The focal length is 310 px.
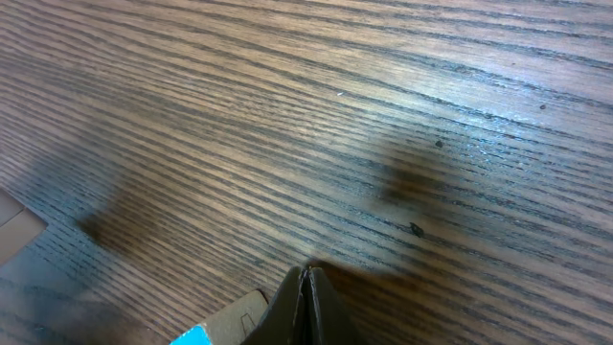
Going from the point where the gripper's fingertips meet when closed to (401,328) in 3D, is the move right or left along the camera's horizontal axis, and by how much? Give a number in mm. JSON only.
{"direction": "right", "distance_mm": 30}

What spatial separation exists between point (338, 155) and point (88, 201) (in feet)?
0.38

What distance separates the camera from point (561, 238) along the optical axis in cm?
8.0

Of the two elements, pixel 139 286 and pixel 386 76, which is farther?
pixel 139 286

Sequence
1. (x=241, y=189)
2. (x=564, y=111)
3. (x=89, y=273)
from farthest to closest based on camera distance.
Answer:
(x=89, y=273) → (x=241, y=189) → (x=564, y=111)

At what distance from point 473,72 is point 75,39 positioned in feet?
0.56

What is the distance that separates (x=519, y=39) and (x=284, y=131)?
0.241 ft

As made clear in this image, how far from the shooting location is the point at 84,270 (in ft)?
0.45

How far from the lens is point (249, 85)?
0.11 metres

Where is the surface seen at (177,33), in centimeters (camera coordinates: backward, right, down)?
(-12.5, -5.1, -5.6)

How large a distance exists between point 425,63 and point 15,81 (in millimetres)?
197

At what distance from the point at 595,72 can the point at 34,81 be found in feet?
0.73

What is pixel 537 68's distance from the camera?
0.08 metres

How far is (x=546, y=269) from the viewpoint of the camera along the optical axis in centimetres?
8.1

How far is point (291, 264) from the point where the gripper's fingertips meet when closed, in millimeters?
11

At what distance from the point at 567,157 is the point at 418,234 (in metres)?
0.04

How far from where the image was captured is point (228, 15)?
117mm

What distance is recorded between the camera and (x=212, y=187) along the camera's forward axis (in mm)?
117

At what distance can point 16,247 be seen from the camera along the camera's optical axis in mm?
101

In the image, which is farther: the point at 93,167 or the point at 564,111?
the point at 93,167

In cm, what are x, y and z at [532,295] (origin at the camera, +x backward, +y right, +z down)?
(-8.2, 6.1, 3.3)

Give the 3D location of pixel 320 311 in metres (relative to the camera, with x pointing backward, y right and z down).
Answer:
(-0.065, 0.004, 0.030)

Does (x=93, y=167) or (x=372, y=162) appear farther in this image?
(x=93, y=167)

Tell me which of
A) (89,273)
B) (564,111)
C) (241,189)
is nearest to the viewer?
(564,111)

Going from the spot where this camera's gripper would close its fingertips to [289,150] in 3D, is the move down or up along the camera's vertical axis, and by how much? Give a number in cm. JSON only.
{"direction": "up", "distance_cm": 4.2}

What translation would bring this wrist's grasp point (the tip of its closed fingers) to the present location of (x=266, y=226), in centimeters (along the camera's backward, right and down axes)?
(-1.4, -1.3, -1.5)

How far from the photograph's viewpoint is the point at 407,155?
94mm
